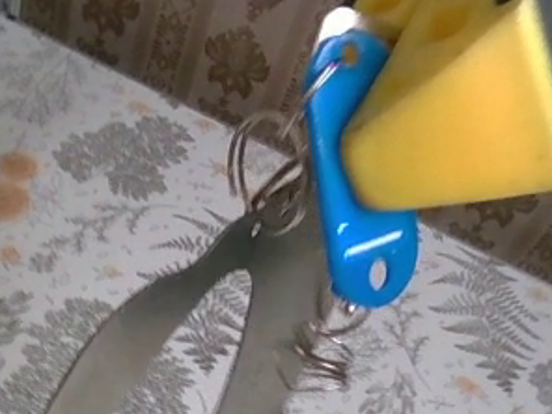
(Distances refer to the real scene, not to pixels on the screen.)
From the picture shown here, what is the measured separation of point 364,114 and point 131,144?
49.2cm

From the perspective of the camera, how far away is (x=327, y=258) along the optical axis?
0.128 m

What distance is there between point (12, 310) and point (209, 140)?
0.262 meters

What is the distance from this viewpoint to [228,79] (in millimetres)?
732

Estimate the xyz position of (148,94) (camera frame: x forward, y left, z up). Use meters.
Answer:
(0.665, 0.116, 0.100)

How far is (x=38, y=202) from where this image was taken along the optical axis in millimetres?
512

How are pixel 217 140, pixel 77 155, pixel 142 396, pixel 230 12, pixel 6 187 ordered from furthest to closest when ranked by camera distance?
pixel 230 12, pixel 217 140, pixel 77 155, pixel 6 187, pixel 142 396

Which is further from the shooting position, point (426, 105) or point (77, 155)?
point (77, 155)

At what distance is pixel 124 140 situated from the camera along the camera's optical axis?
0.600m

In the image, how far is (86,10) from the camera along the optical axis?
0.741 meters

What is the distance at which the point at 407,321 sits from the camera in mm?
550

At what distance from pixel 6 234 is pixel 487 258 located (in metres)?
0.407

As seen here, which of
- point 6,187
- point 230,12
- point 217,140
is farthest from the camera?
point 230,12

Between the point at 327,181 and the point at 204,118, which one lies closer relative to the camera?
the point at 327,181

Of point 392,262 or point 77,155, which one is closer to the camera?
point 392,262

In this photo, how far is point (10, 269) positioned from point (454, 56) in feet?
1.298

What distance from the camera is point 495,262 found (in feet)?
2.131

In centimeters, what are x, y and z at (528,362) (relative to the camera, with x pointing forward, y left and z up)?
(56.2, -19.6, -12.1)

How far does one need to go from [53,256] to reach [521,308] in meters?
0.382

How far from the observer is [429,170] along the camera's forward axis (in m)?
0.127

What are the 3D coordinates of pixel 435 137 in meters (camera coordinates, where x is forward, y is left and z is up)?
(0.124, -0.026, 0.011)

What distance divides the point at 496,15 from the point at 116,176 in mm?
471

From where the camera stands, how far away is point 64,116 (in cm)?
59.7
